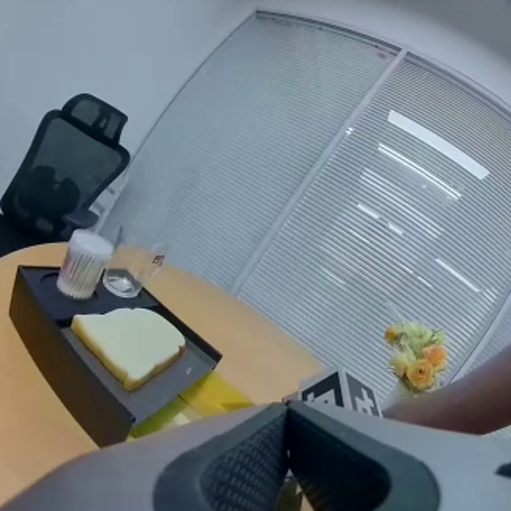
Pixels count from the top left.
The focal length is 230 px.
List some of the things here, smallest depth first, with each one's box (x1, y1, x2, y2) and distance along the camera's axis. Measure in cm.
1. white ribbed cup: [56, 229, 112, 299]; 24.0 cm
2. white bread slice: [72, 308, 185, 391]; 25.2 cm
3. clear glass mug: [103, 227, 165, 298]; 32.3 cm
4. yellow flower bouquet: [385, 322, 447, 393]; 33.3 cm

